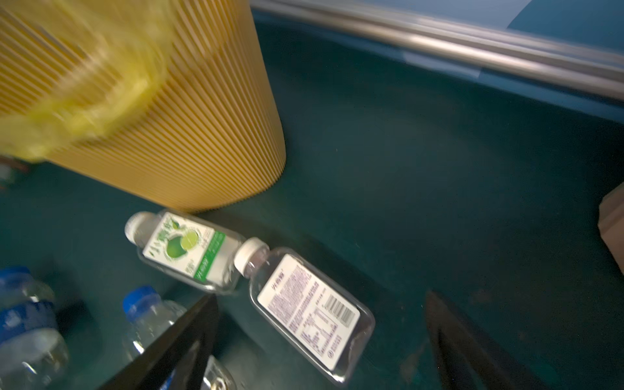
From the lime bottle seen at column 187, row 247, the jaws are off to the right as seen in the photo.
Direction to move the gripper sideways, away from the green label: right.
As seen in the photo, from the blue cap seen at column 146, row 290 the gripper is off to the right.
